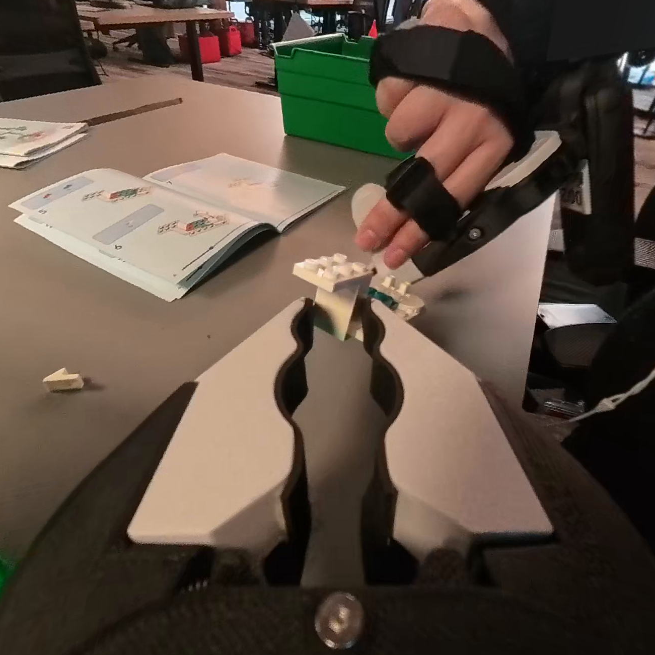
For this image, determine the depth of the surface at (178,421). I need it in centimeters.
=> 8.4 centimeters.
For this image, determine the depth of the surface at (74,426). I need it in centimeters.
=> 20.2 centimeters.
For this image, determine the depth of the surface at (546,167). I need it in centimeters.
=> 20.5 centimeters.
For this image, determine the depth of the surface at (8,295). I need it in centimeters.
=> 27.8 centimeters.
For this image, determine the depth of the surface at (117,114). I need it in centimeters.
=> 61.0 centimeters.
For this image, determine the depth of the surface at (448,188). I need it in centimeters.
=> 21.5 centimeters.
